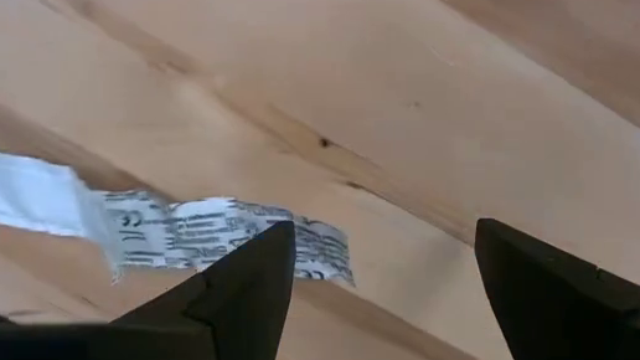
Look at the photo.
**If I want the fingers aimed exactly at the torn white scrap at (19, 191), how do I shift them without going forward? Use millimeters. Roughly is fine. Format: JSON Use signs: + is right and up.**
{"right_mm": -123, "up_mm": 0}

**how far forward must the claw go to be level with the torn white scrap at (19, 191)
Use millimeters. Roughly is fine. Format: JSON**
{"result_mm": 26}

